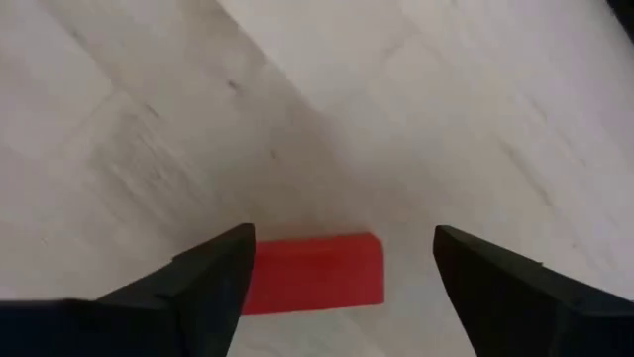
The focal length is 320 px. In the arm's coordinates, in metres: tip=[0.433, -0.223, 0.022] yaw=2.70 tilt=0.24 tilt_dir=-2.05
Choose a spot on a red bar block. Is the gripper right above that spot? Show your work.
Red bar block: at (315, 273)
Spot straight below the gripper: (343, 218)
Offset right in the picture ≈ -0.011 m
Offset up in the picture ≈ -0.017 m
Picture right, in the arm's axes = (cos(yaw), sin(yaw)) = (cos(2.70), sin(2.70)) = (-0.904, 0.427)
Picture up, in the arm's axes = (-sin(yaw), cos(yaw)) = (-0.427, -0.904)
Move = offset right × picture right + offset up × picture up = -0.011 × (-0.904, 0.427) + (-0.017) × (-0.427, -0.904) = (0.017, 0.011) m
Target = tip + move = (0.433, -0.223) + (0.017, 0.011) = (0.450, -0.212) m
Length of the move = √(0.017² + 0.011²) = 0.02025 m
Lined up (within 0.02 m)? 0.02025 ≥ 0.02, so no
